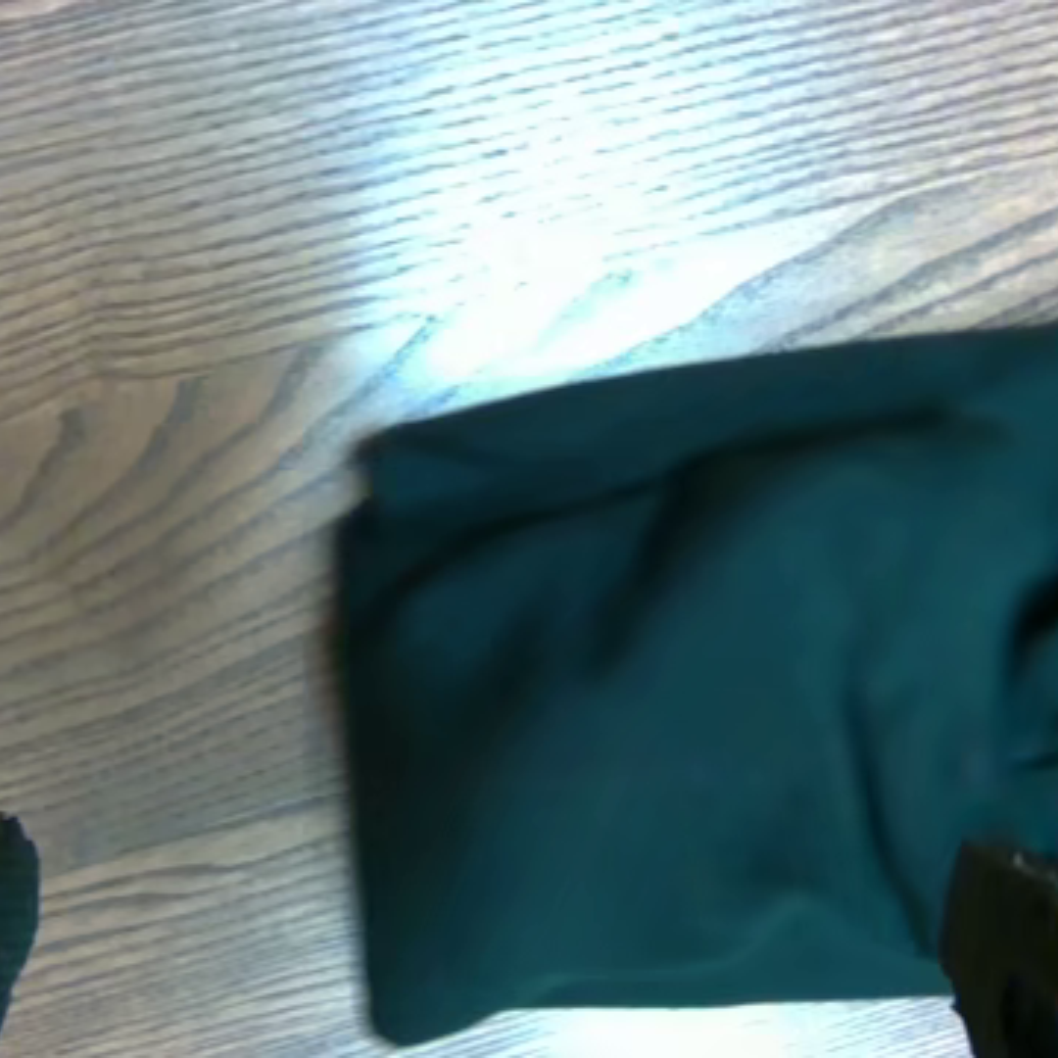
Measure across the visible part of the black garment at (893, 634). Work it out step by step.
Real size ~ 17.8 cm
Opposite edges: (877, 345), (913, 991)
Size in the image = sqrt((913 - 877)**2 + (991 - 345)**2) = 647 px
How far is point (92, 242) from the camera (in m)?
0.233
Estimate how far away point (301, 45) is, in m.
0.231
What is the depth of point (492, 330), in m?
0.250
